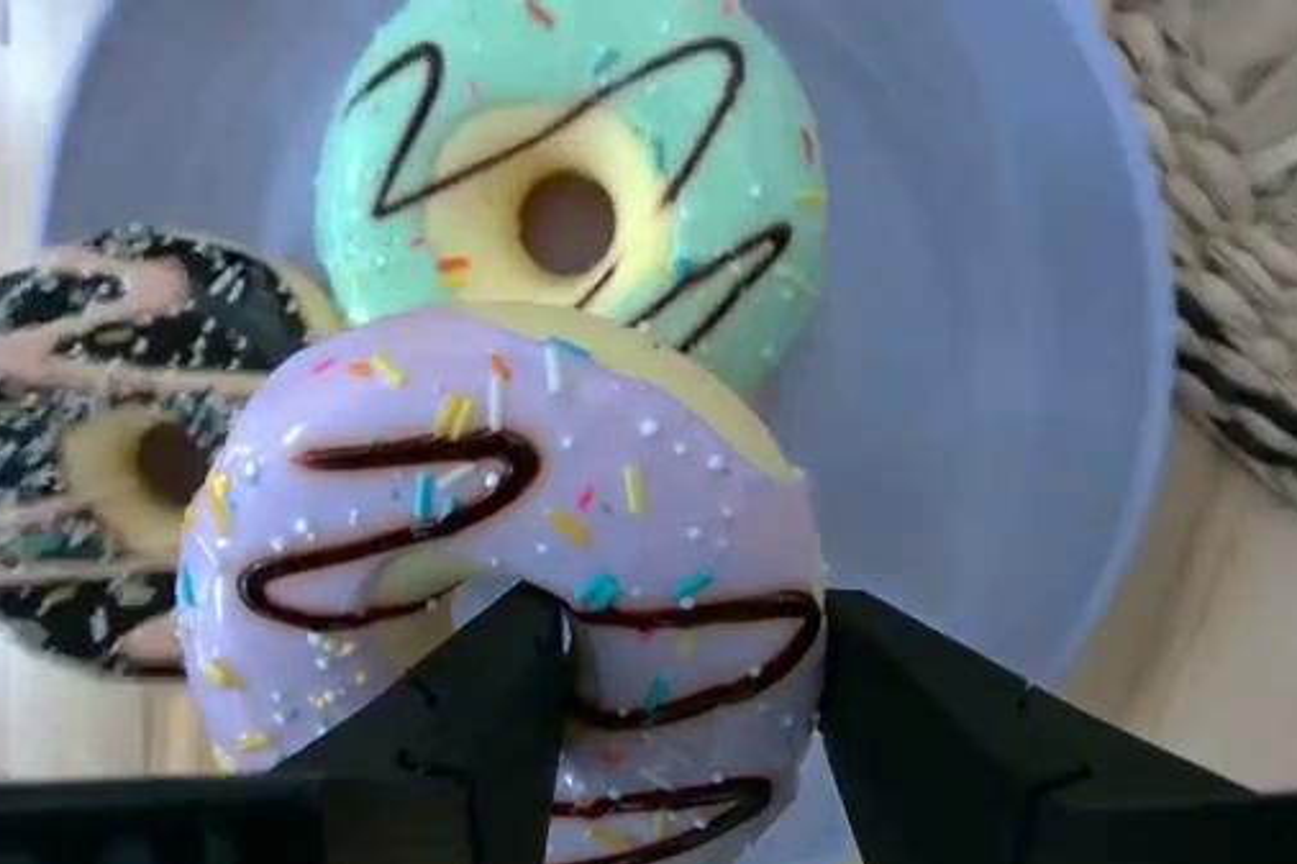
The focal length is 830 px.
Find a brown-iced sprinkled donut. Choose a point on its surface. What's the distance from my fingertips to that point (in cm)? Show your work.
Where the fingertips would meet: at (699, 613), depth: about 11.0 cm
Brown-iced sprinkled donut: at (111, 349), depth: about 13.4 cm
Ahead = object depth - fingertip depth = 13.4 - 11.0 = 2.4 cm
Right of the fingertips: about -9.3 cm
Down from the fingertips: about -3.8 cm
Total distance = sqrt(ahead^2 + right^2 + down^2) = sqrt(2.4^2 + (-9.3)^2 + (-3.8)^2) = 10.3 cm
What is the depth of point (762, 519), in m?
0.087
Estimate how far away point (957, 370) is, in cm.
14.0
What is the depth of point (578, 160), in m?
0.128
